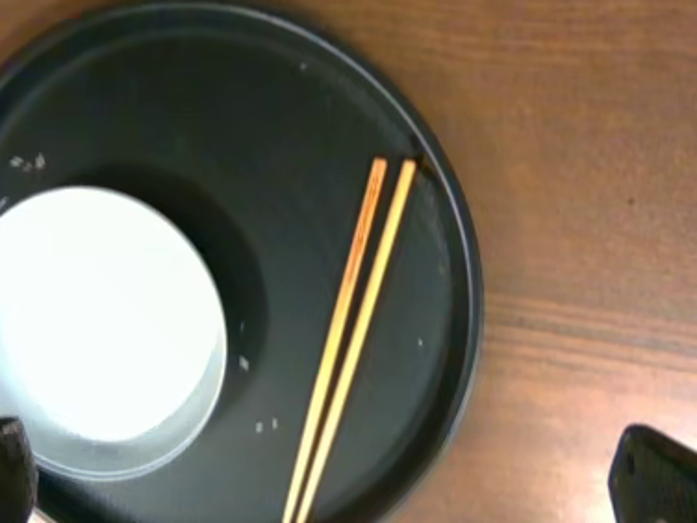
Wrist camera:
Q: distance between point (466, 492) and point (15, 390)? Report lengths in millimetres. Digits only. 304
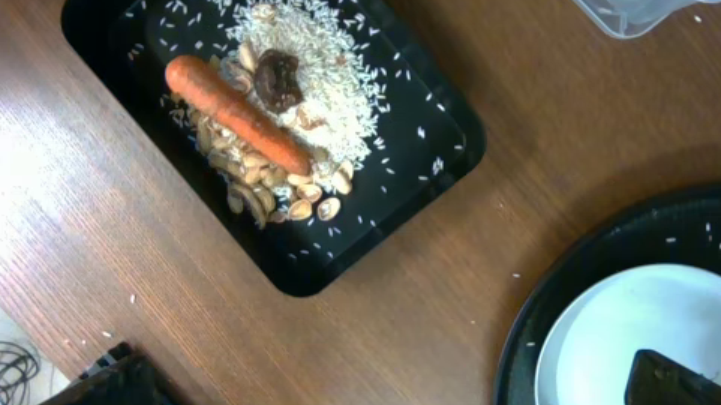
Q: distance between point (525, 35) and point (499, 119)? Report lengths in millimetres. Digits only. 65
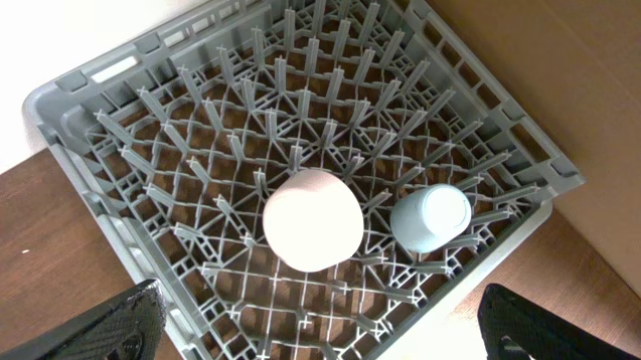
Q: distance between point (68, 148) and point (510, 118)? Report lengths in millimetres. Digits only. 562
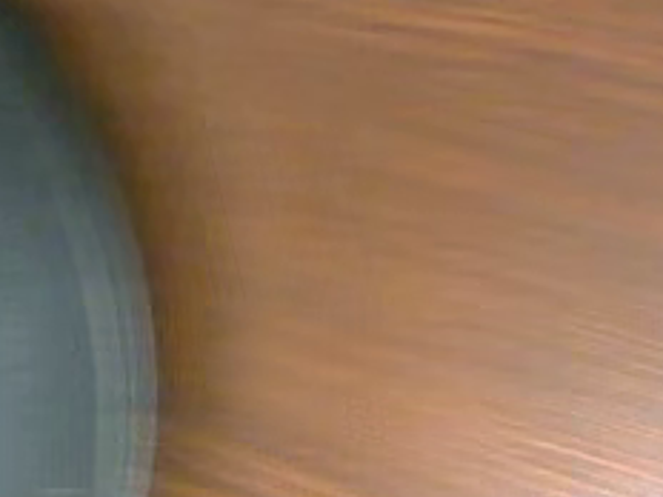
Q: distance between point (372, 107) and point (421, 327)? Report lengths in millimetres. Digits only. 67
